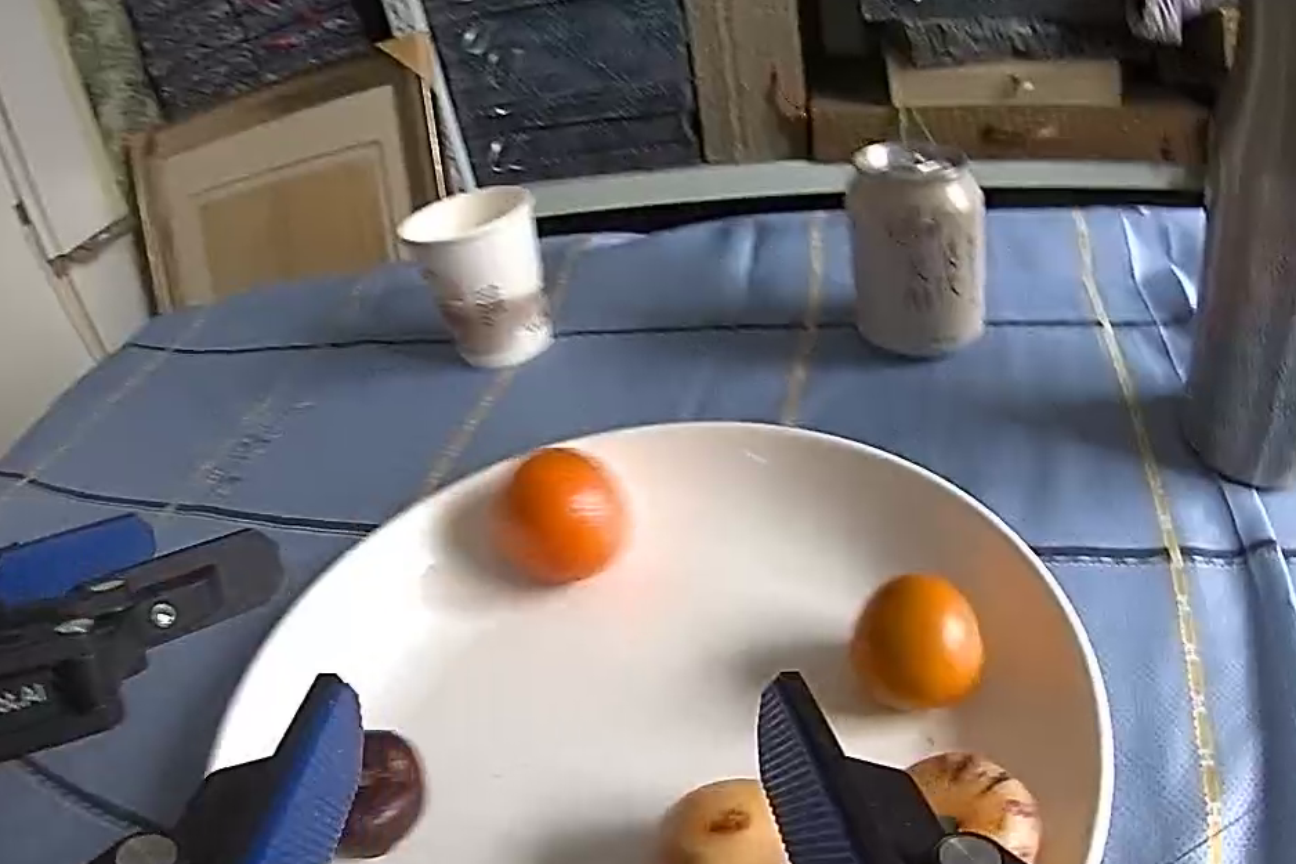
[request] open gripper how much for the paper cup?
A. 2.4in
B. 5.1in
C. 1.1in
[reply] A. 2.4in
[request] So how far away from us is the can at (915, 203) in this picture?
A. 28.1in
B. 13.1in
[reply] B. 13.1in
